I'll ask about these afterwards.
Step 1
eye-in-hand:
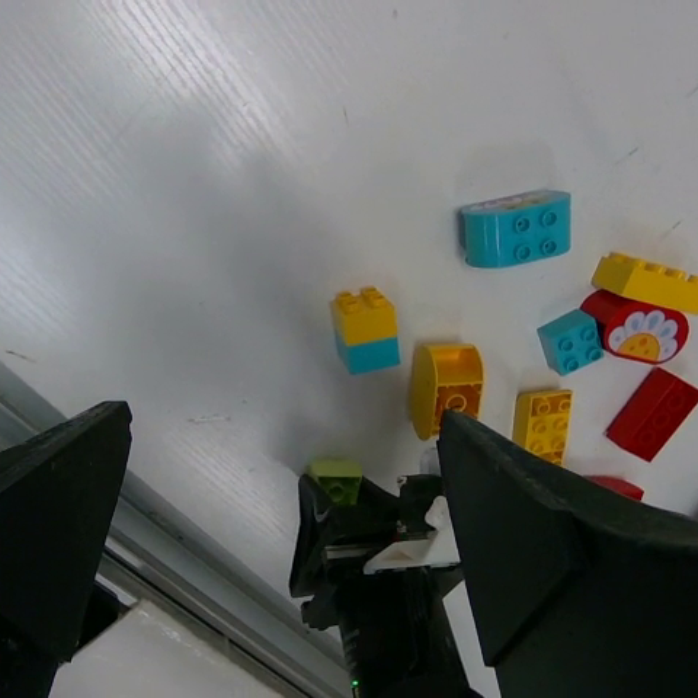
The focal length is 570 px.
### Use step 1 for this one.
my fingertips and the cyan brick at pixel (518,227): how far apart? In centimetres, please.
Something like 22.9 cm.

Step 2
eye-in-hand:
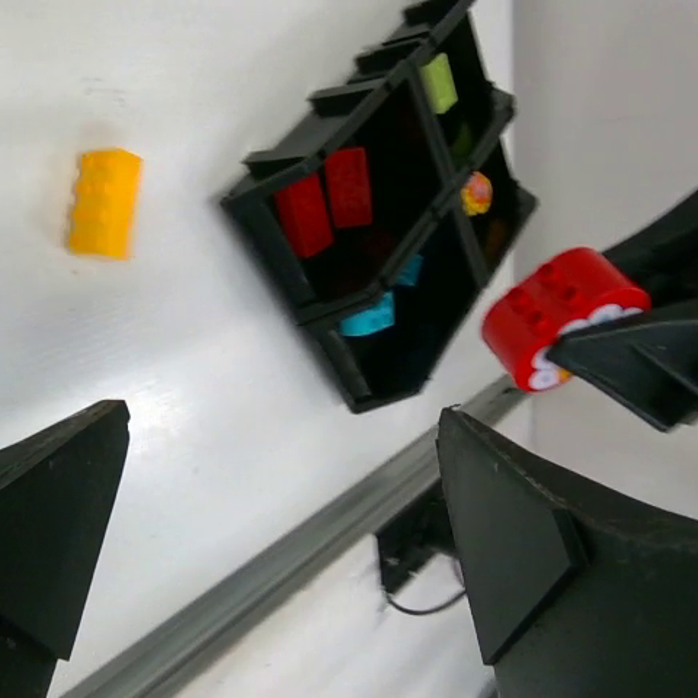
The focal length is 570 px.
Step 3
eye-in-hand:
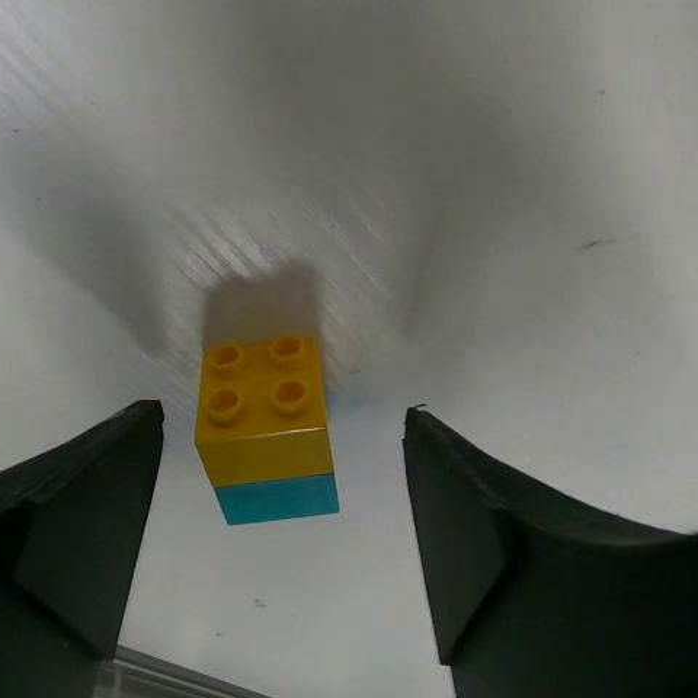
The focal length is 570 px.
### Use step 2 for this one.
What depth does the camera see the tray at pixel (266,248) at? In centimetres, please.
About 42.0 cm.

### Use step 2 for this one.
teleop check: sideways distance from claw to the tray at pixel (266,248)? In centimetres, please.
2.2 cm left, approximately.

